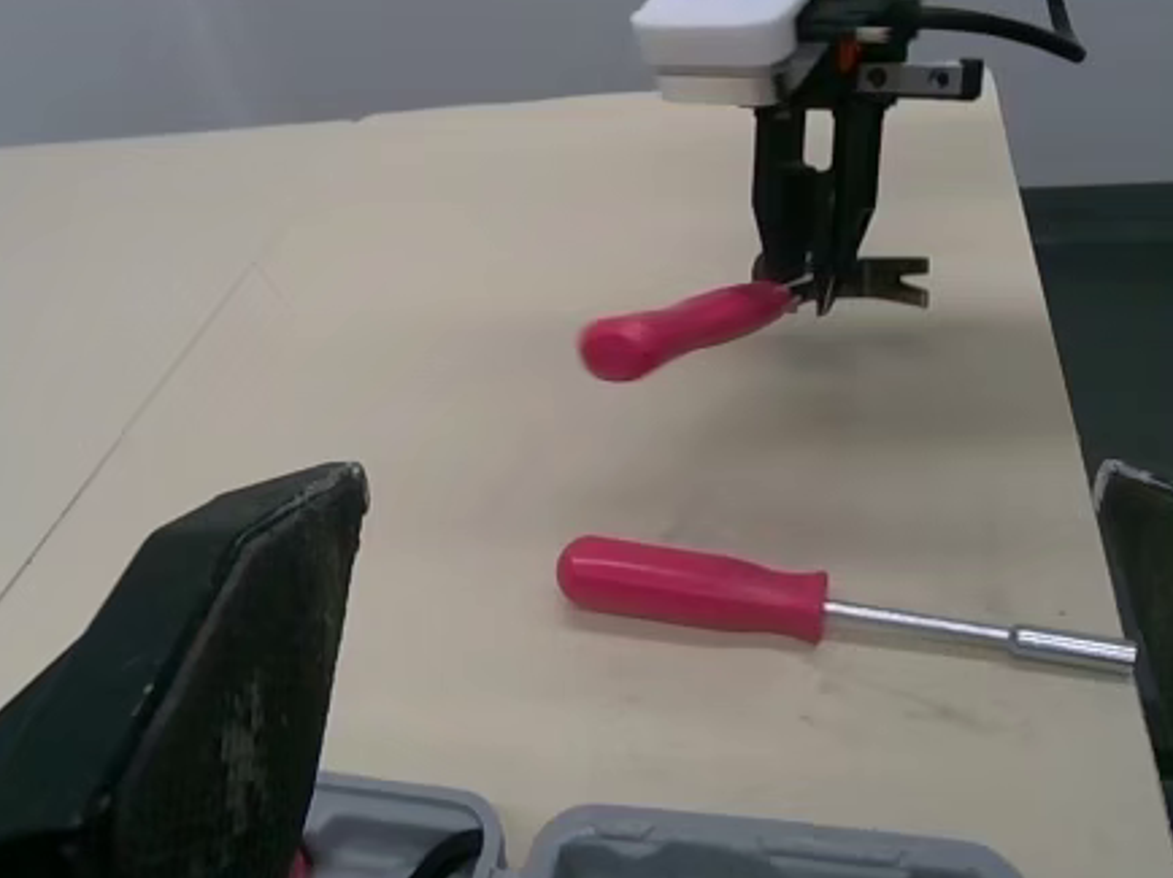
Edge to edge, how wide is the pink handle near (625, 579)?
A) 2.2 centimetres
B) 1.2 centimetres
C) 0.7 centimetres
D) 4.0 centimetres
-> A)
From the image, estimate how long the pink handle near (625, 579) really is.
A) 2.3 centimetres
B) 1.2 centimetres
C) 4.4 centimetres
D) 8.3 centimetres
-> D)
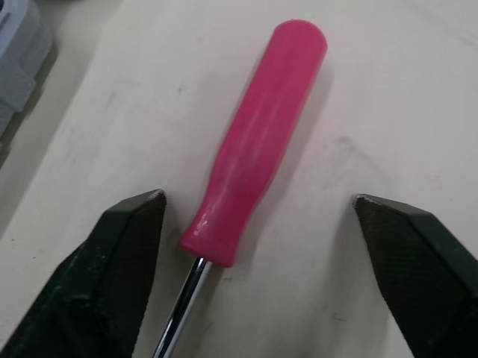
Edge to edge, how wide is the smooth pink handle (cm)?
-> 1.9 centimetres.
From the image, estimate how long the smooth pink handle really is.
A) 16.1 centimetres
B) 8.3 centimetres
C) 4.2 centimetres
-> B)
